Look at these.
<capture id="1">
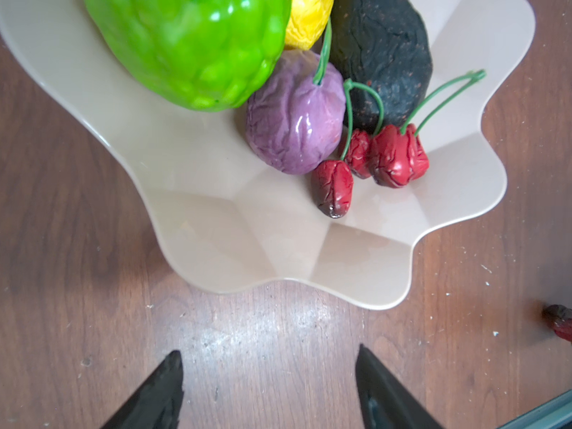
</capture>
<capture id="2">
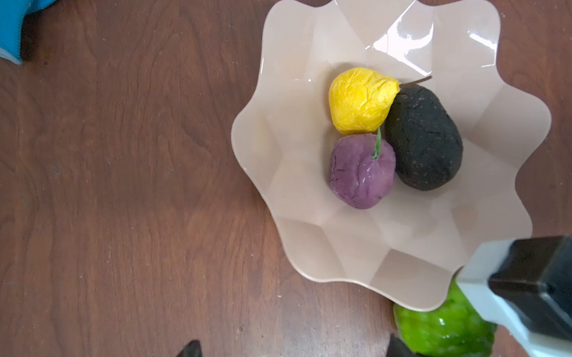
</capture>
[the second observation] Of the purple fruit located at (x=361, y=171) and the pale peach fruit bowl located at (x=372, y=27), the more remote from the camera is the pale peach fruit bowl.
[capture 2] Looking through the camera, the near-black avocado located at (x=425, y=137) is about 209 mm away.
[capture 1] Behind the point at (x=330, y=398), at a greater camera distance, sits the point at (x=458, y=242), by 46 mm.
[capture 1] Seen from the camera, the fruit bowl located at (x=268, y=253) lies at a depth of 125 mm.
